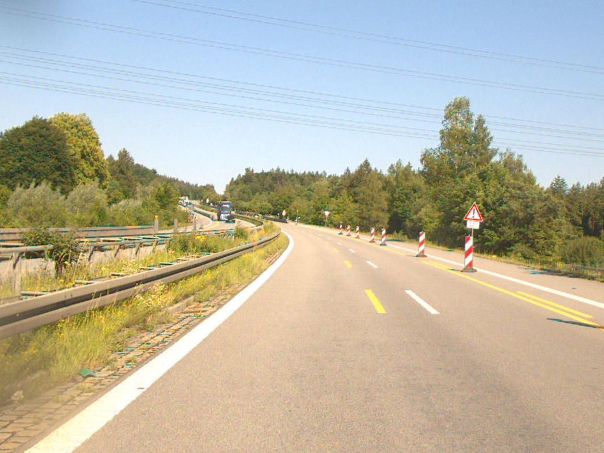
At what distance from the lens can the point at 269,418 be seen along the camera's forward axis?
7.20m

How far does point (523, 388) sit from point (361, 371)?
175 cm

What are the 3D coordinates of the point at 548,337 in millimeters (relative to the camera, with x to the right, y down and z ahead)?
(3370, 1444, 12571)

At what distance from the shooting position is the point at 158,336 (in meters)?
12.6

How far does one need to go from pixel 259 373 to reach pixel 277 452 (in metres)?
3.25

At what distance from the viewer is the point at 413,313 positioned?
15.7m

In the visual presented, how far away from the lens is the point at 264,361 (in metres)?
10.2

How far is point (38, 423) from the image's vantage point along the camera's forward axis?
7132 millimetres

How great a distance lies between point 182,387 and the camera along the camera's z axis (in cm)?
856

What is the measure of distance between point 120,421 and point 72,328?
2.98 m

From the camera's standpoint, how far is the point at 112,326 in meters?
11.2

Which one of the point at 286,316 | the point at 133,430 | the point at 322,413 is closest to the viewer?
the point at 133,430

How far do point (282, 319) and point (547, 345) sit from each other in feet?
15.1

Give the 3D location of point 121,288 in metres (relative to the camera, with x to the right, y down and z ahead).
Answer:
(-2.37, 0.78, 12.36)

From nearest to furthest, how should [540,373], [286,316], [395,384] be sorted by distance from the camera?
[395,384]
[540,373]
[286,316]

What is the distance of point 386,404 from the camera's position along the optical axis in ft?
25.7

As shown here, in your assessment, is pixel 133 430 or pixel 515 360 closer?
pixel 133 430

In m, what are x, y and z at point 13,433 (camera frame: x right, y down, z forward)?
(-2.04, 1.40, 6.71)

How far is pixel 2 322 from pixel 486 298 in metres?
12.7

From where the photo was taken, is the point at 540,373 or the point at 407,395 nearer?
the point at 407,395

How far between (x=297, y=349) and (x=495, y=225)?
2047 inches

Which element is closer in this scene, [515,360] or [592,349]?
[515,360]

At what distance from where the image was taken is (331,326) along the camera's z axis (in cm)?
1381
